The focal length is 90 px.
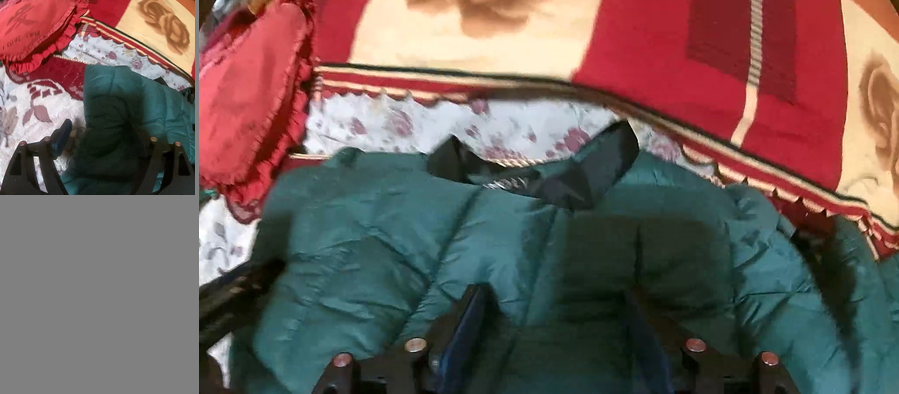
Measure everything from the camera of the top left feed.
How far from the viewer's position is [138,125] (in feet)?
0.32

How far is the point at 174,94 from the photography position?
120mm

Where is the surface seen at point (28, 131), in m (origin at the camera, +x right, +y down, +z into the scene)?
(-0.128, 0.061, 0.127)

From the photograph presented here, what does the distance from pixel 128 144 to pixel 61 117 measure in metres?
0.11

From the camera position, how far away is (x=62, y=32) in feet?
0.71

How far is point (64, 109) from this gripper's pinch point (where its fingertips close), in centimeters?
7.0

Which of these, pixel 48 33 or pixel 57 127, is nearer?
pixel 57 127

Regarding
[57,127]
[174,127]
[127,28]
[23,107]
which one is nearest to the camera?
[174,127]

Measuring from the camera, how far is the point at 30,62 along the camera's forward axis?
8.55 inches

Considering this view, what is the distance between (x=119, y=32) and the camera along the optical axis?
19.7 cm

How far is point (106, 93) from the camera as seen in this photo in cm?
11.6

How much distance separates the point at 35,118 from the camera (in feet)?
0.48

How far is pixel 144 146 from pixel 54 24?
0.32 m

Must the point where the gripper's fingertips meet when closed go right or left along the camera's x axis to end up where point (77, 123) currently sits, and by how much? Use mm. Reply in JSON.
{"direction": "left", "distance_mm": 35}

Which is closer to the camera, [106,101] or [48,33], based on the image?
[106,101]

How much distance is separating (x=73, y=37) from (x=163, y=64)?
0.894 ft

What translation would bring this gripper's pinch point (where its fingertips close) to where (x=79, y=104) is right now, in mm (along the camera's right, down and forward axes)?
(-36, -24, 33)

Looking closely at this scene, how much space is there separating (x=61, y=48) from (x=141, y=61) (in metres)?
0.24

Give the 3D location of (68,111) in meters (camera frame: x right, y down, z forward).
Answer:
(-0.050, 0.024, 0.155)

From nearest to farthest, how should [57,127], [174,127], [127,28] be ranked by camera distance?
[174,127]
[57,127]
[127,28]

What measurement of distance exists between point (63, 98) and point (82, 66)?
11.1cm

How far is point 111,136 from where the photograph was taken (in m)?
0.10

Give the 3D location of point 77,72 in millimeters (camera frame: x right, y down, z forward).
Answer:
(-53, -66, 234)

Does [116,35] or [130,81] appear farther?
[116,35]

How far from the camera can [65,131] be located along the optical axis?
0.09 metres

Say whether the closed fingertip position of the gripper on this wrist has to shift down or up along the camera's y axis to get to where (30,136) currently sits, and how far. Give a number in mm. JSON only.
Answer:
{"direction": "down", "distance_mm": 31}

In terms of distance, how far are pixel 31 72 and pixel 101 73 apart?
0.755 feet
